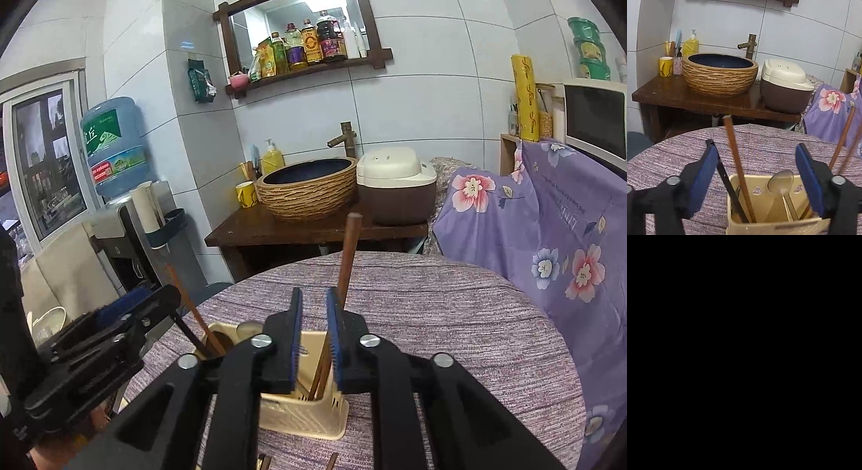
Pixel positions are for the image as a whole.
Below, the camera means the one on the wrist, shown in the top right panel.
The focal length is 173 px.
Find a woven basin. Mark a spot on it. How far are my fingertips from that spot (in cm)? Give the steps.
Where the fingertips would meet: pixel (755, 148), depth ~ 13.1 cm
Woven basin: pixel (720, 74), depth ~ 68.7 cm
Forward = object depth - fingertip depth = 68.7 - 13.1 = 55.6 cm
Right of the fingertips ~ -14.7 cm
Down from the fingertips ~ -15.1 cm
Straight-line distance = sqrt(forward**2 + right**2 + down**2) = sqrt(55.6**2 + (-14.7)**2 + (-15.1)**2) = 59.5 cm
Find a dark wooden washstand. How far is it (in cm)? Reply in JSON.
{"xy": [699, 99], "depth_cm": 72.2}
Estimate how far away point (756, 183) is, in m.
0.20
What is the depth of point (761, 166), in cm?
42.4
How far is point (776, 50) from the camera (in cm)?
109.8
